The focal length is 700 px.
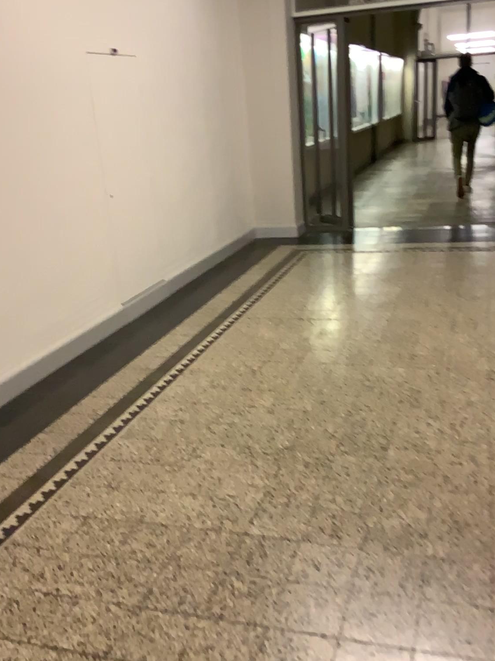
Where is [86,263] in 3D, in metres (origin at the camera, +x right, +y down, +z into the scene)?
(-1.02, -0.43, 4.45)

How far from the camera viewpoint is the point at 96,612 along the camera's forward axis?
6.68 feet

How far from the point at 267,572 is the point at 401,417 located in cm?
119

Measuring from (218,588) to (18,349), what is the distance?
2.18 meters

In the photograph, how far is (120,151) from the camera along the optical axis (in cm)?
481

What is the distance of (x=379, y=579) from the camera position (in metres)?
2.07

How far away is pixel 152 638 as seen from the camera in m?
1.92

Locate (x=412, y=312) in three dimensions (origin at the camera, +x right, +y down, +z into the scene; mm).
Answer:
(1061, -113, 4467)

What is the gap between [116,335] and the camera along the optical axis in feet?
14.7

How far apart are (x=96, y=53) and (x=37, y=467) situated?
283 cm

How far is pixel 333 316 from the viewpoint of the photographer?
4503 millimetres

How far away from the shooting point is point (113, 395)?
358 centimetres

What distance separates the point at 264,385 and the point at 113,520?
1267 mm

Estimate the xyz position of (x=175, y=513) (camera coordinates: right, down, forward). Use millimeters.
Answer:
(-258, 656, 2500)

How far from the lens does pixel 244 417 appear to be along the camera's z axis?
10.5 ft

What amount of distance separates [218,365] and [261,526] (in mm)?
1557

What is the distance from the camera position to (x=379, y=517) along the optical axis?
2.38m
